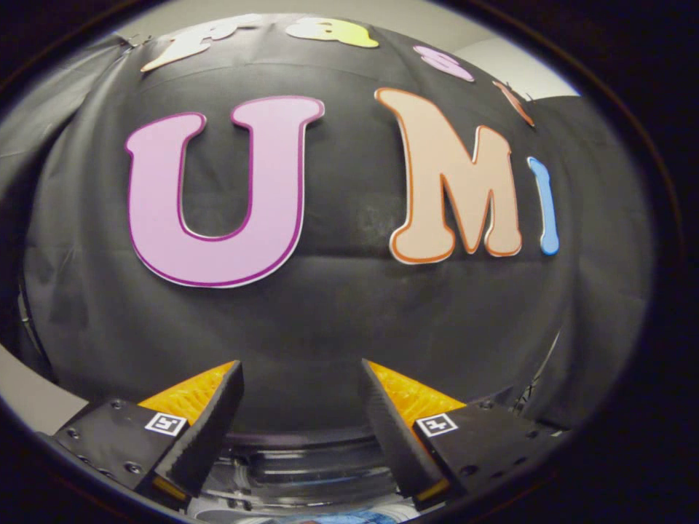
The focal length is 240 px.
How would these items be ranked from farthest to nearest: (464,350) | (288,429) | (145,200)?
(464,350) → (288,429) → (145,200)

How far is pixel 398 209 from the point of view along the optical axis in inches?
11.57

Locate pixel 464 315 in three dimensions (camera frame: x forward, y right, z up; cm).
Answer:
(35.4, 19.4, -9.7)

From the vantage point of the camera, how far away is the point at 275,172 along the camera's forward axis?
25.7cm

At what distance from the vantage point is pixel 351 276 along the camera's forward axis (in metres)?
0.294

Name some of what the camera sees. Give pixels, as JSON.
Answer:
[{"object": "washing machine", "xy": [303, 466]}]

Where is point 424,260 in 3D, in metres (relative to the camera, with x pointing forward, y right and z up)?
(0.296, 0.097, 0.002)

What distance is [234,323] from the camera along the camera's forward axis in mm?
274

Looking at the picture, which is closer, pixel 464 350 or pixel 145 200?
pixel 145 200

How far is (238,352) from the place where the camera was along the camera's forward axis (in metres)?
0.278

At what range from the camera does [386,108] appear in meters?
0.275

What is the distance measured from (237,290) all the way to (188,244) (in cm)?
9.3

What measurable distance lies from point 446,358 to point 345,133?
1.392 ft

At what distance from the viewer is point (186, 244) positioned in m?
0.245

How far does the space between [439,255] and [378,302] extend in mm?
108

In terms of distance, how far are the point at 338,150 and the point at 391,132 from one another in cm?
8.6

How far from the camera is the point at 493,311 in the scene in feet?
1.240

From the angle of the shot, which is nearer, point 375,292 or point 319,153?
point 319,153
